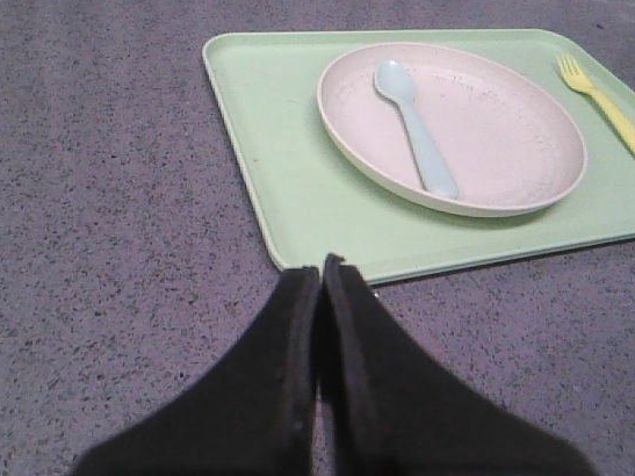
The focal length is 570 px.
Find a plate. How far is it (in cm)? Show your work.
Location: (511, 144)
Edges: (317, 86), (582, 174)
Span in pixels = √((582 − 317)² + (174 − 86)²) = 279 px
True span ≈ 19.4 cm
Distance from the camera = focal length × true span ÷ span in pixels = 570 × 19.4 ÷ 279 = 39.6 cm
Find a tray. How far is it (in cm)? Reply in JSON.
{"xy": [317, 206], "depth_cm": 36.3}
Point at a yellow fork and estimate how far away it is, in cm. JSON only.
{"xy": [576, 78], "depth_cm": 53.8}
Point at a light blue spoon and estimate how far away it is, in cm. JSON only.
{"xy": [392, 81], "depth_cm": 46.5}
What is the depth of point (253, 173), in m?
0.375
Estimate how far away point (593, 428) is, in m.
0.283
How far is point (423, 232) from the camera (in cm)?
36.1
